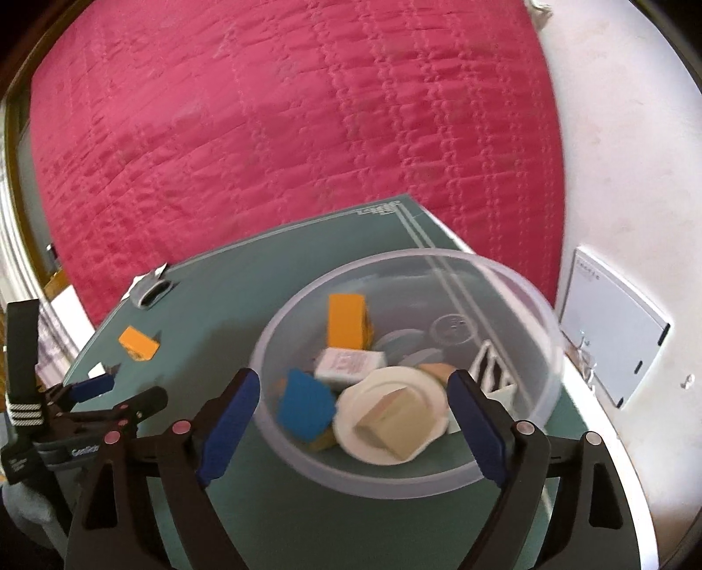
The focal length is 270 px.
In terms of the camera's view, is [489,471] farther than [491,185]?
No

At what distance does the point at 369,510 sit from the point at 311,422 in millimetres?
63

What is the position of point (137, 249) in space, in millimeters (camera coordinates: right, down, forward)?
(-606, -136, 581)

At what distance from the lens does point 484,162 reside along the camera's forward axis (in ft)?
1.735

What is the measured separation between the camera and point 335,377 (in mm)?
178

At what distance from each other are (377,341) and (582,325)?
820 mm

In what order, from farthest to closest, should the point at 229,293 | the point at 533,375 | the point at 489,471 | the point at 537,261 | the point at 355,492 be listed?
1. the point at 537,261
2. the point at 229,293
3. the point at 533,375
4. the point at 355,492
5. the point at 489,471

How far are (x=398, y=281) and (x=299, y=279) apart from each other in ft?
0.474

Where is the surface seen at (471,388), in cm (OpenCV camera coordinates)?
(4.5, 3.4, 9.1)

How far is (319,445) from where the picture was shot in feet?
0.473

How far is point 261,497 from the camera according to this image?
13.2 cm

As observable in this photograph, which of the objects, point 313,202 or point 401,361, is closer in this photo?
point 401,361

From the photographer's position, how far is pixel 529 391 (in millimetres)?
146

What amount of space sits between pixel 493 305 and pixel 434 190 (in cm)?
43.2

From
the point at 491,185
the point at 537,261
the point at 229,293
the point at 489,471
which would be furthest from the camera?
the point at 537,261

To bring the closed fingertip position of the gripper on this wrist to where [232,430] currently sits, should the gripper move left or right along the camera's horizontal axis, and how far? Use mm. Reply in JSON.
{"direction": "left", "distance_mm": 43}

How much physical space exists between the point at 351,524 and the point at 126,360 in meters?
0.394

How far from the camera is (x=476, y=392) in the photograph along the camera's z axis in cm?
8.7

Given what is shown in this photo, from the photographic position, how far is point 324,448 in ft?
0.481

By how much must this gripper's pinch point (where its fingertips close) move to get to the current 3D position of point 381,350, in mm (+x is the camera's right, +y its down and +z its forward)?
(23, 6, 83)

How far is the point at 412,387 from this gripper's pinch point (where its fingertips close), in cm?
4.9

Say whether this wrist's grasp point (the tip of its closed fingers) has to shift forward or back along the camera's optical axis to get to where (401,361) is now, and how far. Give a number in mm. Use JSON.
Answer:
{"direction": "forward", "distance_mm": 61}

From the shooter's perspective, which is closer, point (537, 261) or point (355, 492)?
point (355, 492)

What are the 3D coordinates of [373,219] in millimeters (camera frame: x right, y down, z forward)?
(40, -140, 474)

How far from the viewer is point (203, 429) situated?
0.220ft

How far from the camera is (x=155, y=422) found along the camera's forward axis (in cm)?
19.5

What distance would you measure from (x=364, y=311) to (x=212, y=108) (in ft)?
1.900
